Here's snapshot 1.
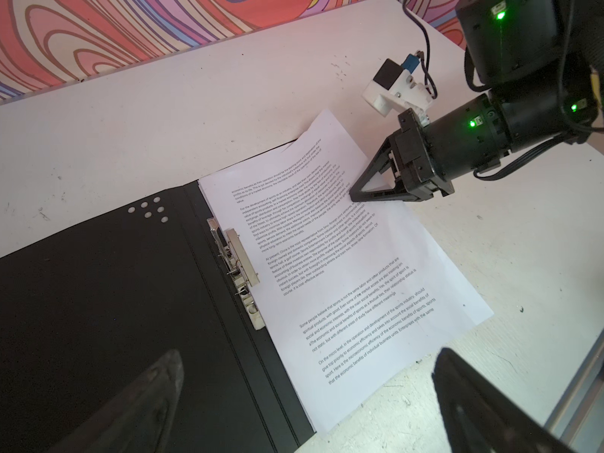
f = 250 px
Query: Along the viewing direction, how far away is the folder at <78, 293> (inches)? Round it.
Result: 11
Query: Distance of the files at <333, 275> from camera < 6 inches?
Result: No
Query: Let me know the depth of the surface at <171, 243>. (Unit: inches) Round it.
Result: 12
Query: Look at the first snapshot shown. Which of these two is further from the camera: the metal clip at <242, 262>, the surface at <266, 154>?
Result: surface at <266, 154>
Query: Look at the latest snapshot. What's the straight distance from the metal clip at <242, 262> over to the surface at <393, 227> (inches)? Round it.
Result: 8
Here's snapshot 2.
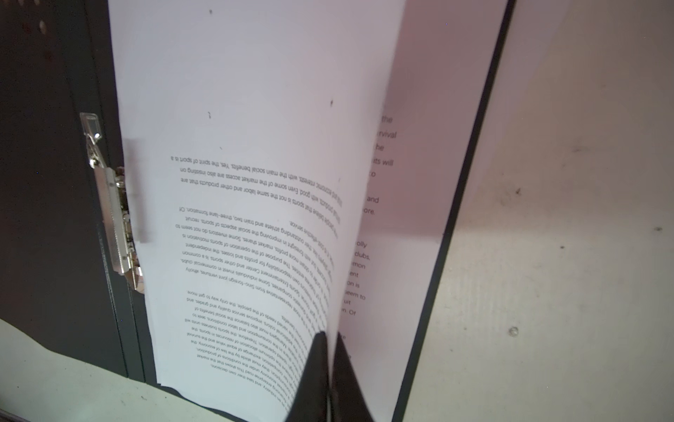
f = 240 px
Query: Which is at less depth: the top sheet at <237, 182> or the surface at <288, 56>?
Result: surface at <288, 56>
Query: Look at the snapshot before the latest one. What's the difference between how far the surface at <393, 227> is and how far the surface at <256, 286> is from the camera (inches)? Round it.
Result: 2
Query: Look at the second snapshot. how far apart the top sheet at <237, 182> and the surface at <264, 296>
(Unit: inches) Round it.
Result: 3
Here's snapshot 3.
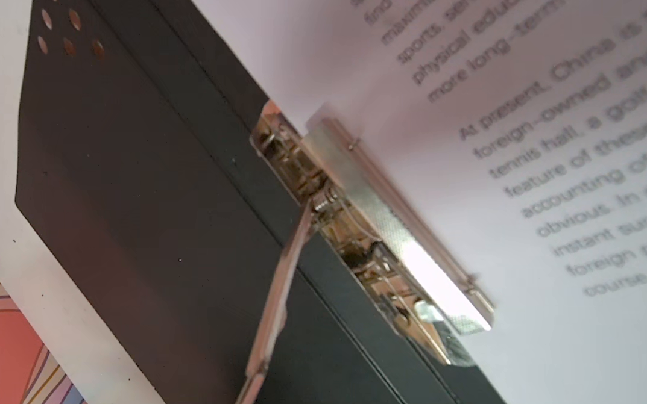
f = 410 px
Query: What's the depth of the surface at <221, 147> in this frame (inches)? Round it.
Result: 6
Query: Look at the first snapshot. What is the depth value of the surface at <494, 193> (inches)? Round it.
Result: 15
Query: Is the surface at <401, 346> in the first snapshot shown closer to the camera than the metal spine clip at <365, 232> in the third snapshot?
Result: No
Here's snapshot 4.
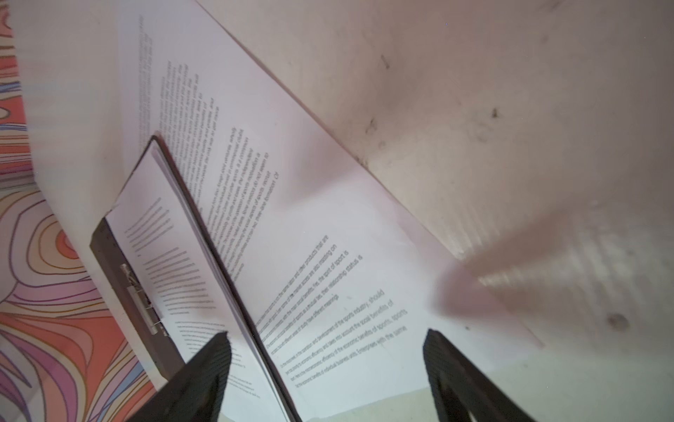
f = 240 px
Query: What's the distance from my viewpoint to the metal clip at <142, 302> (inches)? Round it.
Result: 13
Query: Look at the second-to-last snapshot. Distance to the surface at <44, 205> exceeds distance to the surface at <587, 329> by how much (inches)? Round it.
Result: 5
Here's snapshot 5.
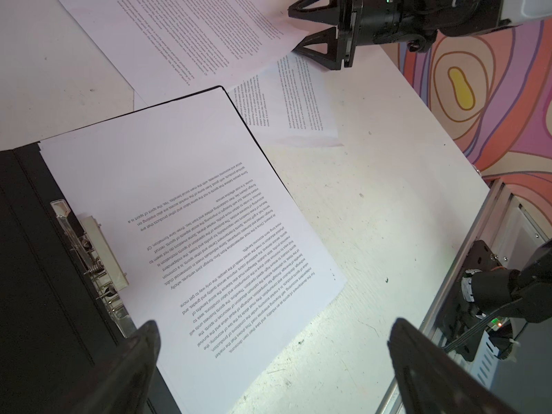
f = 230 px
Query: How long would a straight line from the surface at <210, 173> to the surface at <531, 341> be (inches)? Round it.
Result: 23
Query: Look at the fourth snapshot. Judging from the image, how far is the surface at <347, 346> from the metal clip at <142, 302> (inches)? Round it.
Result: 13
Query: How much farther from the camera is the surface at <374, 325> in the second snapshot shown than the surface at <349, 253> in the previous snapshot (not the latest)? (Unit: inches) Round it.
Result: 1
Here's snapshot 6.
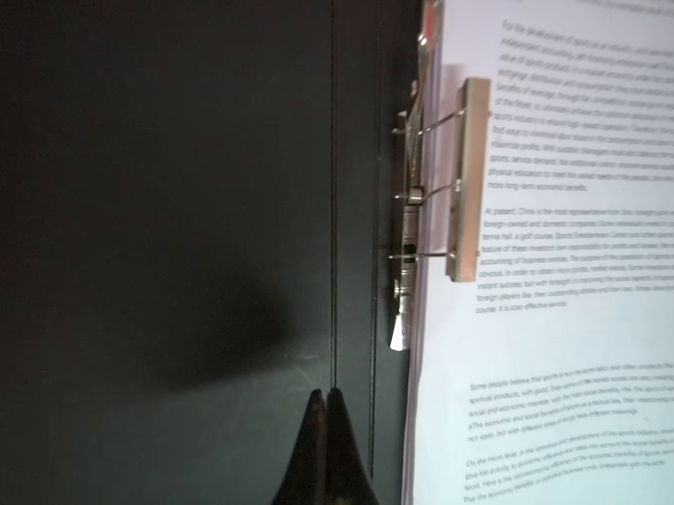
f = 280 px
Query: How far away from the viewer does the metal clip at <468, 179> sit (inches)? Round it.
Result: 4
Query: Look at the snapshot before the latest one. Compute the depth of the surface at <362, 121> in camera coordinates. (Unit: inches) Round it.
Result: 17
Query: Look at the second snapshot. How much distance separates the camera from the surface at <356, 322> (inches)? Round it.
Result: 6
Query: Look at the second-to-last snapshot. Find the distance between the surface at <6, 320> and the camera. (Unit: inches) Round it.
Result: 7
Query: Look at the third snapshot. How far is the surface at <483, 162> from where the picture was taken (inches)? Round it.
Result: 4
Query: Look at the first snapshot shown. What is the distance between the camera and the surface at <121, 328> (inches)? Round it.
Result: 10
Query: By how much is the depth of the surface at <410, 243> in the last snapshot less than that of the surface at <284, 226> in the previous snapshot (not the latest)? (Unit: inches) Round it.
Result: 7
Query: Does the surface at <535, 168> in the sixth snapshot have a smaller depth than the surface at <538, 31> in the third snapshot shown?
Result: No
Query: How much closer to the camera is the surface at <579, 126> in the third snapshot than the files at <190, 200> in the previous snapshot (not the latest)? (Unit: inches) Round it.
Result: 7
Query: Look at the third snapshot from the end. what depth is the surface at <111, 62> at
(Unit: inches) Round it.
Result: 8
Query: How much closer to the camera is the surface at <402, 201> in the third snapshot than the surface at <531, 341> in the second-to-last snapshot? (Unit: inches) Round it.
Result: 11
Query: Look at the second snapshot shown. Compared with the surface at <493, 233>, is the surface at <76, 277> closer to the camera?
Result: No
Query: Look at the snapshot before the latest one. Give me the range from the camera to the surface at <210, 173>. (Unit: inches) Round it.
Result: 11
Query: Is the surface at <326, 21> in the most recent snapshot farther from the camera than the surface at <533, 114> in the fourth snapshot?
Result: Yes
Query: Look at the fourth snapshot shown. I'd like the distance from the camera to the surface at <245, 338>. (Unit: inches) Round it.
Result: 9
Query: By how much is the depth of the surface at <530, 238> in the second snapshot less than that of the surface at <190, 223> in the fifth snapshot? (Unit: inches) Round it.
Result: 6
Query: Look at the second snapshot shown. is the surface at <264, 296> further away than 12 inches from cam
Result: No
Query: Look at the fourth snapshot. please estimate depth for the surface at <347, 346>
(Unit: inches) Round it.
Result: 6
